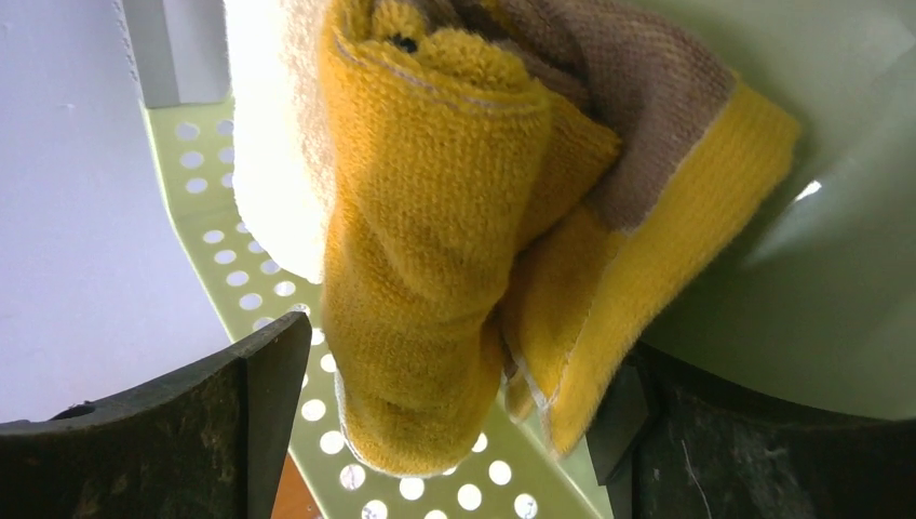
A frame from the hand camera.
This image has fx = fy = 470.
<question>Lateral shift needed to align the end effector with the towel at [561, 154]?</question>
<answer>Should be 2.6 centimetres right.</answer>
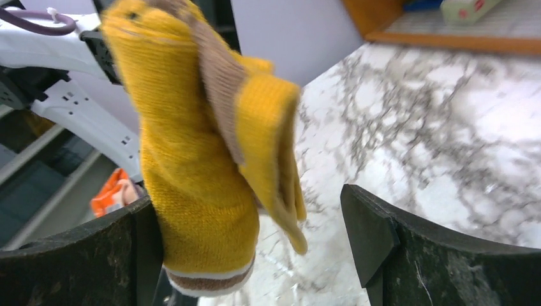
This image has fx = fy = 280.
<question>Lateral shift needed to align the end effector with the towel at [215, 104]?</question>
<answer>Should be 1.1 centimetres left.</answer>
